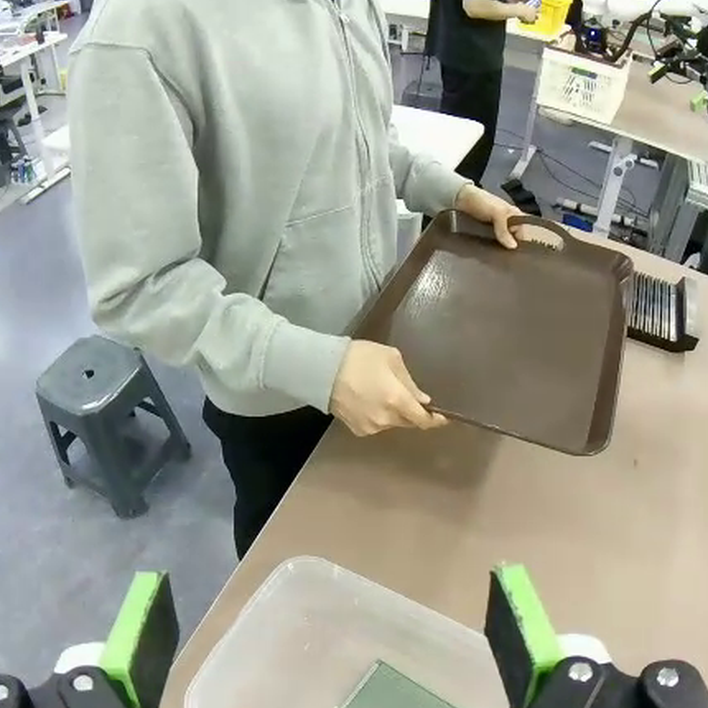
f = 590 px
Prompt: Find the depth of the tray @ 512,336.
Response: 0.674 m

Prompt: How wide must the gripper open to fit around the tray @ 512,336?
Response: 0.292 m

